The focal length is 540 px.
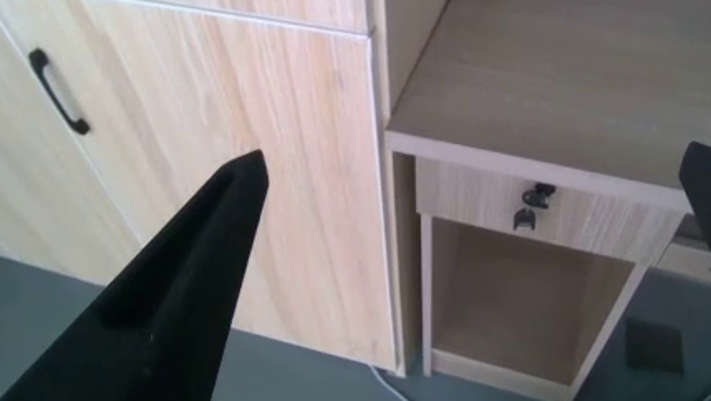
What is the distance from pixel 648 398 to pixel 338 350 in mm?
599

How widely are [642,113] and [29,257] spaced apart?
1.208m

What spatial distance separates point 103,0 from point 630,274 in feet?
2.119

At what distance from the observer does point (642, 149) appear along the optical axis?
0.505 m

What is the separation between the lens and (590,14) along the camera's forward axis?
2.122 feet

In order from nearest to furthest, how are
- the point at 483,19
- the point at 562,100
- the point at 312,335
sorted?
the point at 562,100 → the point at 483,19 → the point at 312,335

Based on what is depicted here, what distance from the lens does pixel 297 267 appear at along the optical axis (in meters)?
0.828

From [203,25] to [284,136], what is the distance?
141 millimetres

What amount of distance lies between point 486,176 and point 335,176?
0.580 ft

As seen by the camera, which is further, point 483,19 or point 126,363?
point 483,19

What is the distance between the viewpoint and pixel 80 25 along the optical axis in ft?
1.942

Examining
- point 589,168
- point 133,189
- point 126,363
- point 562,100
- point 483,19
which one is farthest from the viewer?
point 133,189

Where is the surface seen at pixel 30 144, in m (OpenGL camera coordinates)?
(-0.458, 0.079, -0.825)

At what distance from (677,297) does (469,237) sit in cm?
46.6

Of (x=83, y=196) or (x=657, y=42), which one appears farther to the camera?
(x=83, y=196)

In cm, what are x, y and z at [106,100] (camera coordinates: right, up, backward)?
(-29.0, 11.8, -67.3)

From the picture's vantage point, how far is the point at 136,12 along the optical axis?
0.547 m

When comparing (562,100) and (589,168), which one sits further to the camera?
(562,100)

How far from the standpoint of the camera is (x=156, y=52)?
581mm

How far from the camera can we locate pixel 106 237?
984 mm

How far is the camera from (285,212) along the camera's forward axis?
724 mm

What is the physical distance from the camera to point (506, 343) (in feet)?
3.173

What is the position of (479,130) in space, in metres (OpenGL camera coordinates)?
(0.126, 0.071, -0.540)
